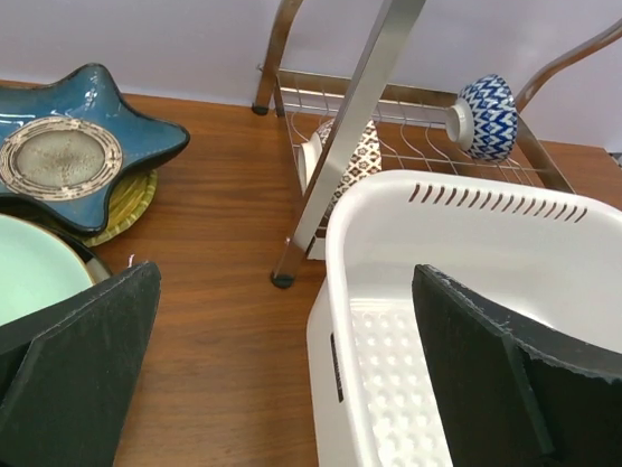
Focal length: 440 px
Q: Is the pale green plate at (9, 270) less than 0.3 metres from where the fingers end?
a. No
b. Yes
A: b
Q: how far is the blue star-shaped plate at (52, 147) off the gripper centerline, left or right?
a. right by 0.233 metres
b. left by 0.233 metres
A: b
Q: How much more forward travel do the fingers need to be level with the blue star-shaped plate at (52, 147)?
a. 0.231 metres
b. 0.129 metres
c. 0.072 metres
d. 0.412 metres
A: a
